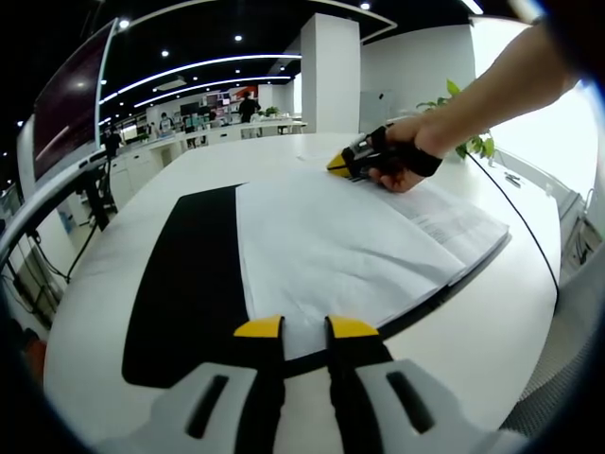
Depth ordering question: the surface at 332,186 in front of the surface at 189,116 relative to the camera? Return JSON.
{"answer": true}
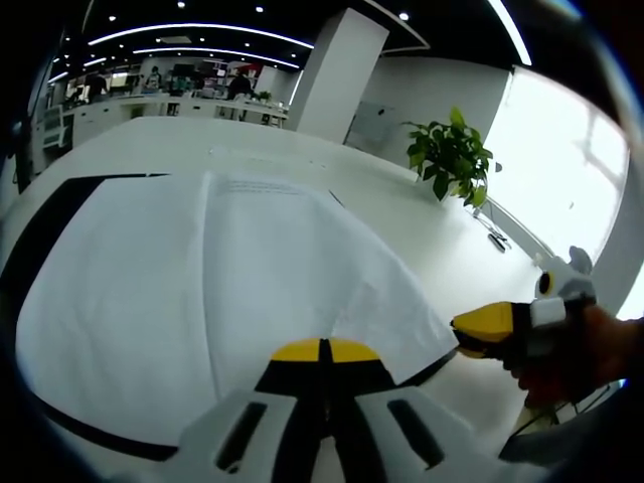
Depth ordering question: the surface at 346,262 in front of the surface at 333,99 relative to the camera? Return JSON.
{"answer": true}
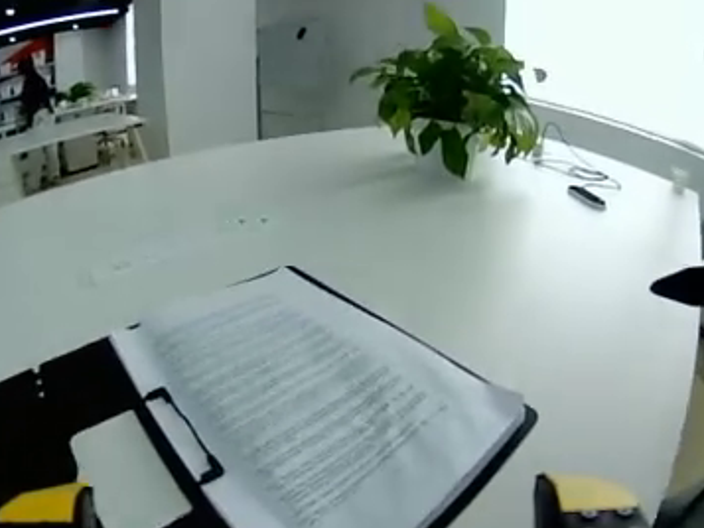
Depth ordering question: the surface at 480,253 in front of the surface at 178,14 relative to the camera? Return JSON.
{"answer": true}
